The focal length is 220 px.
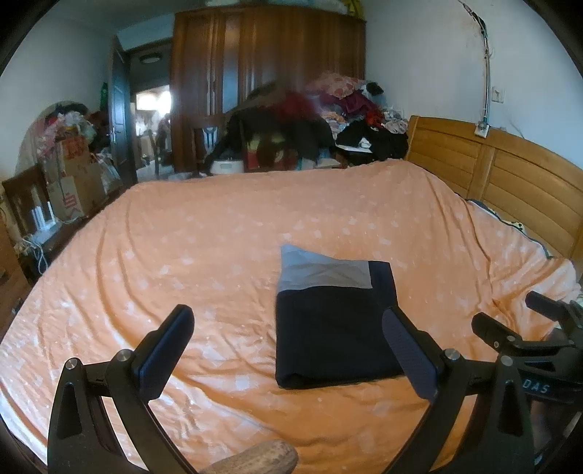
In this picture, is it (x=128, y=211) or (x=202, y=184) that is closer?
(x=128, y=211)

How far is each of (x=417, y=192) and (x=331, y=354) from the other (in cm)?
89.2

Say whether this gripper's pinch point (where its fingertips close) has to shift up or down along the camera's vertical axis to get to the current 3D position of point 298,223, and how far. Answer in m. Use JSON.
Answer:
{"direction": "up", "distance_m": 0.109}

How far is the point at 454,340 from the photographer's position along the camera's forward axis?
363 mm

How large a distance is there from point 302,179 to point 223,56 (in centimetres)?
169.7

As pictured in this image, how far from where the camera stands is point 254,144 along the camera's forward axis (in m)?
1.698

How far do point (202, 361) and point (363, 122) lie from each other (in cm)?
185.7

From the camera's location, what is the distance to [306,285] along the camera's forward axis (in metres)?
0.493

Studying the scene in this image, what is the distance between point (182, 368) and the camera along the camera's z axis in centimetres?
31.8

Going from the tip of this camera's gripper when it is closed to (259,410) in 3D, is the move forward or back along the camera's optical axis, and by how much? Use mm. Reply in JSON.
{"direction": "forward", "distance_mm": 143}

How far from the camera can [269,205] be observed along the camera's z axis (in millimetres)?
940

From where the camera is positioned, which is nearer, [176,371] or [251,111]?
[176,371]

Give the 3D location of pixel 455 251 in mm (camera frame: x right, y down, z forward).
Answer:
(554, 21, 609)

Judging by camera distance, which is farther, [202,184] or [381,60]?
[381,60]

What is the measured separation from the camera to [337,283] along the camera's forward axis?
0.497 meters

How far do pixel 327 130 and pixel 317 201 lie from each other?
36.55 inches

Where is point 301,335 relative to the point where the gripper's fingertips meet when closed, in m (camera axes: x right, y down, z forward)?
(0.021, 0.127, 0.251)

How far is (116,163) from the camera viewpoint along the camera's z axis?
1.683 m

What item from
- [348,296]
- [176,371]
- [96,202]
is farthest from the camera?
[96,202]

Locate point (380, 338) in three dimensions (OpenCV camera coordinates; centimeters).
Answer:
(16.9, 17.4, 37.1)

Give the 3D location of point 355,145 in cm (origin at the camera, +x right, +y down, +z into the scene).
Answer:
(47.6, -71.8, 148.2)

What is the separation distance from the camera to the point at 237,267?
1.900ft

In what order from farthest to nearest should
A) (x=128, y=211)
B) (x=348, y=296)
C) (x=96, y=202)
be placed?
(x=96, y=202) → (x=128, y=211) → (x=348, y=296)

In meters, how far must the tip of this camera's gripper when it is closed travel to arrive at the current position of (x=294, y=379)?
0.252

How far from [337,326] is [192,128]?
7.404ft

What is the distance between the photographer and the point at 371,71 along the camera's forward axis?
1730 mm

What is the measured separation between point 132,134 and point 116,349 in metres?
2.674
